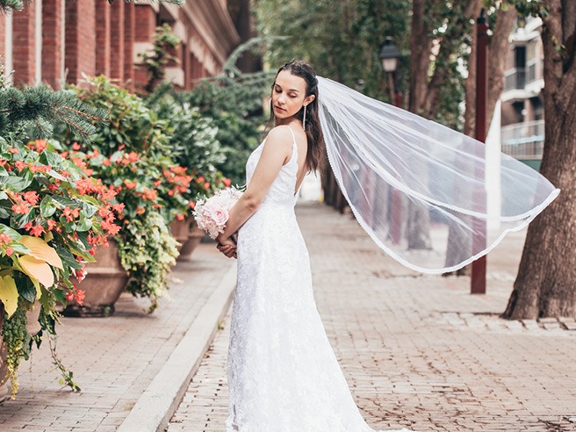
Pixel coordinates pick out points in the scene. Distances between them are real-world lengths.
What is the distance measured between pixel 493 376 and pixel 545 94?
157 inches

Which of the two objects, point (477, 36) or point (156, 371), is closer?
point (156, 371)

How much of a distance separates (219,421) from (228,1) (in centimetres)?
4005

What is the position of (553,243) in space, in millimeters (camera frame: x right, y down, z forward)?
(2739, 285, 11064)

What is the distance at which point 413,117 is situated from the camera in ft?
23.9

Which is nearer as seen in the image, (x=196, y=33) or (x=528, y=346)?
(x=528, y=346)

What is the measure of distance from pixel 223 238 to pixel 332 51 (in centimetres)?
3158

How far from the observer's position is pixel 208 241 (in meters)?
24.7

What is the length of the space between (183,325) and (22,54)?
4949mm

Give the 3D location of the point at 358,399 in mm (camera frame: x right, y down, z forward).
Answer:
(493, 1283, 7479)

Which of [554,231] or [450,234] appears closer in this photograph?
[450,234]

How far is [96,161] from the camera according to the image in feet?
35.6

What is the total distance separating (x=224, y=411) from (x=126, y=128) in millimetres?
5862

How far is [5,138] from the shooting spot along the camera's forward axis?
6158mm

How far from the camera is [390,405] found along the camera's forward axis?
7304 mm

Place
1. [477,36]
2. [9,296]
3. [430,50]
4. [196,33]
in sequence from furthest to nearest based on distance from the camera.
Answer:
[196,33] > [430,50] > [477,36] > [9,296]

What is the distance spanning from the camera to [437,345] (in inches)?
393

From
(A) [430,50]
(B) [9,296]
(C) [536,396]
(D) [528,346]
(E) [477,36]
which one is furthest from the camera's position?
(A) [430,50]

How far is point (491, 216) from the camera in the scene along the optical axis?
7.55 m

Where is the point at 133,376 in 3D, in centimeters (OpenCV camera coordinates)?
(-111, 115, 770)

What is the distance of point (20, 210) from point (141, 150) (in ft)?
23.5

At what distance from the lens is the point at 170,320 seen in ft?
35.6

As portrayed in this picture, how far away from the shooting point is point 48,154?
5.88 meters
